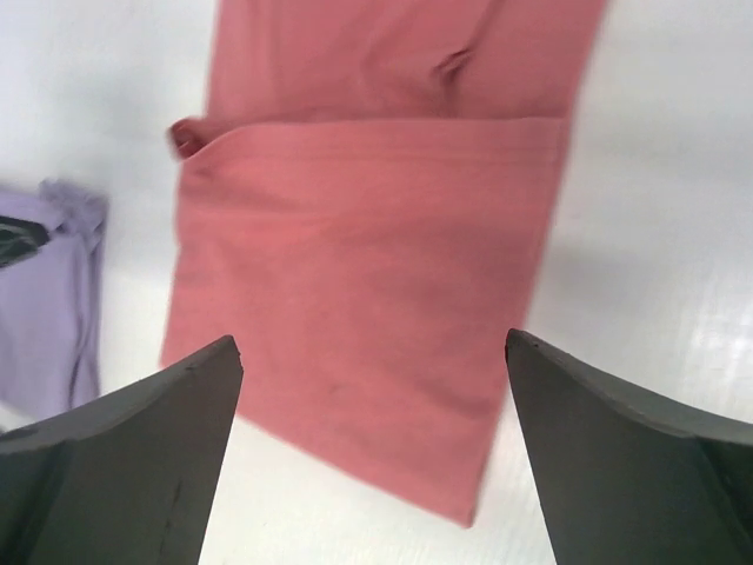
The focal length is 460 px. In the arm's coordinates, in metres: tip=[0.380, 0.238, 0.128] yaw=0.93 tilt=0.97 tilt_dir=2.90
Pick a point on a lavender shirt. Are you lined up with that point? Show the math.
Lavender shirt: pixel (47, 293)
Spot straight below the gripper: (479, 306)
Gap right in the picture ≈ -0.397 m
Gap up in the picture ≈ -0.002 m
Picture right, in the arm's axes = (cos(yaw), sin(yaw)) = (cos(0.93), sin(0.93)) = (0.598, 0.802)
Picture up, in the arm's axes = (-sin(yaw), cos(yaw)) = (-0.802, 0.598)
Move = gap right × picture right + gap up × picture up = -0.397 × (0.598, 0.802) + (-0.002) × (-0.802, 0.598) = (-0.236, -0.320) m
Target = tip + move = (0.380, 0.238) + (-0.236, -0.320) = (0.144, -0.082) m
Distance to move = √((-0.236)² + (-0.320)²) = 0.398 m
Lined up (within 0.02 m)? 0.398 ≥ 0.02, so no
